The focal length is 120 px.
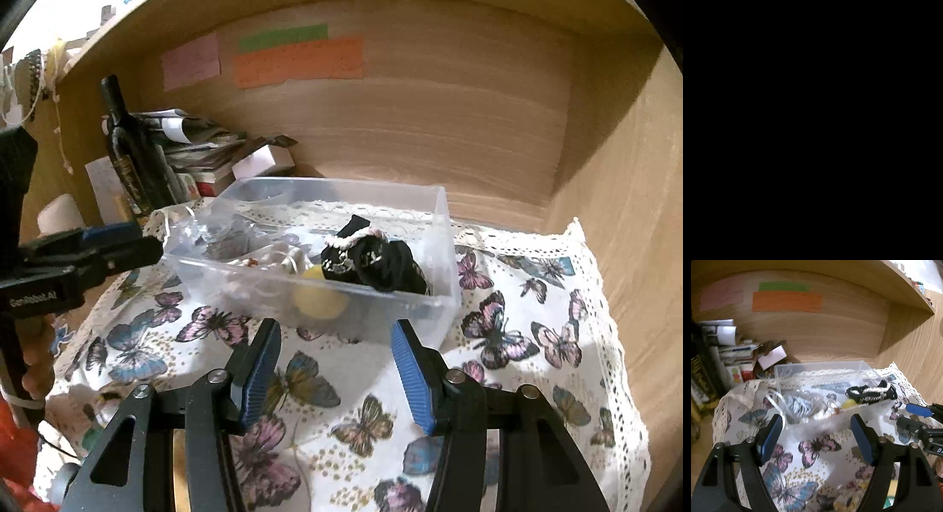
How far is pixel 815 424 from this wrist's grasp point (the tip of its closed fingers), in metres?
0.049

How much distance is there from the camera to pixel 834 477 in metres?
0.154

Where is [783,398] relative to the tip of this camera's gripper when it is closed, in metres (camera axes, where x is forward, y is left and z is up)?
(0.057, 0.053, 0.014)

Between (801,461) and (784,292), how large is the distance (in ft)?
1.299

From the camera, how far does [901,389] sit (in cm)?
37.0

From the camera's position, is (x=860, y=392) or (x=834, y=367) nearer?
(x=860, y=392)

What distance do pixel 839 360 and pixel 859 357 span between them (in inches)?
4.04

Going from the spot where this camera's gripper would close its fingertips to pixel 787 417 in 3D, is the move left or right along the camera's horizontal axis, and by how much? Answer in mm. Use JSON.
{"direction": "left", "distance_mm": 43}

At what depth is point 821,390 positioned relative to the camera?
32.8 cm

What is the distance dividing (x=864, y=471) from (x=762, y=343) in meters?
0.407

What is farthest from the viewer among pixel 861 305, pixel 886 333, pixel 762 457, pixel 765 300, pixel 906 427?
pixel 886 333

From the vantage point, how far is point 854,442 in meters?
0.212

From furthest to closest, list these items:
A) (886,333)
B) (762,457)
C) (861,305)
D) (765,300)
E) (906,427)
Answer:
(886,333) > (861,305) > (765,300) > (906,427) > (762,457)

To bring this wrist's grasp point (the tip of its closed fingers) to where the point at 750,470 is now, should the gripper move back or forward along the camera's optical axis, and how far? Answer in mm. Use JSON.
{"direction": "back", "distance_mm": 86}

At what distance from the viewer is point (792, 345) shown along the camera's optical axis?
359 millimetres

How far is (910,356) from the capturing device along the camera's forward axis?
1.119 ft

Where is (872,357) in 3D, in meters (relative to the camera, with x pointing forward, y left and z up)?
(0.508, -0.260, 0.136)

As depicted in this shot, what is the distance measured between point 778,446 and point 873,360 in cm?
53.1

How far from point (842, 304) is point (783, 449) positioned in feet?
1.401

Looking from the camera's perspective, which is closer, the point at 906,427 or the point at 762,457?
the point at 762,457

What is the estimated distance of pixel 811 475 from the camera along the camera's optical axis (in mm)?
154

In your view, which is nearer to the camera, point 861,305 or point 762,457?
point 762,457

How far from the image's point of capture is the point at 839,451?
196 millimetres

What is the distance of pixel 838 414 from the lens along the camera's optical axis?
0.585ft

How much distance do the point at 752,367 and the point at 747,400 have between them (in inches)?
3.11

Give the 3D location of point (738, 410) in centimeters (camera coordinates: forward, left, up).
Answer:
(21.4, 16.9, -5.3)

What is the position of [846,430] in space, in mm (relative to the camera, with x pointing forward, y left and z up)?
(235, -62, -94)
